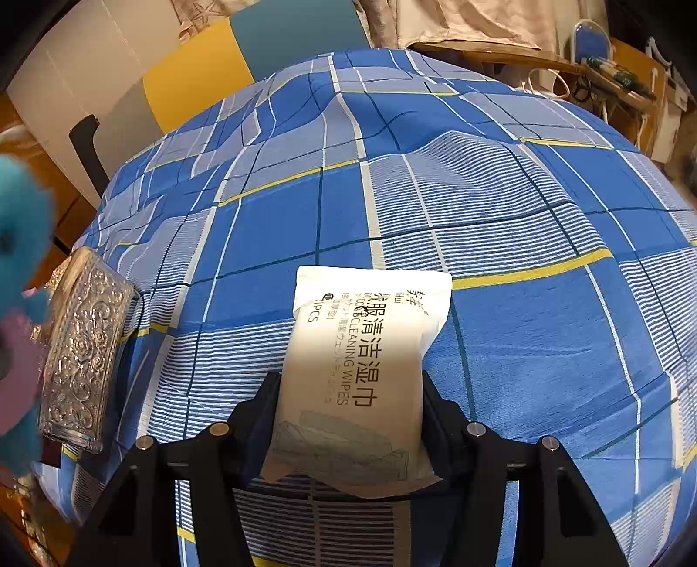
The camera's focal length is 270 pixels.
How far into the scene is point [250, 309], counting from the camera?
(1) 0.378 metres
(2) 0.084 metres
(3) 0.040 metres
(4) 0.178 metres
(4) 0.178 metres
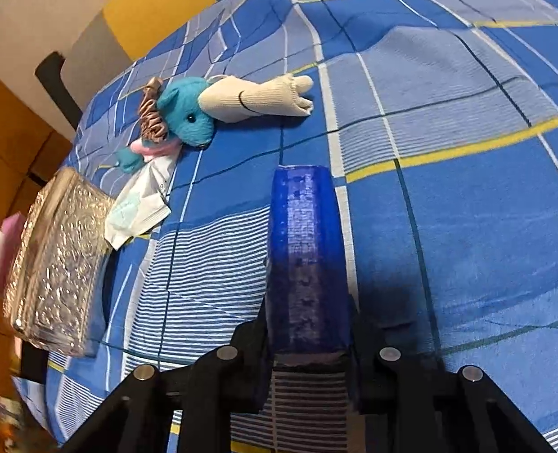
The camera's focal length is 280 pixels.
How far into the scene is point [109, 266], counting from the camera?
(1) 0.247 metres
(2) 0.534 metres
(1) 0.247 metres
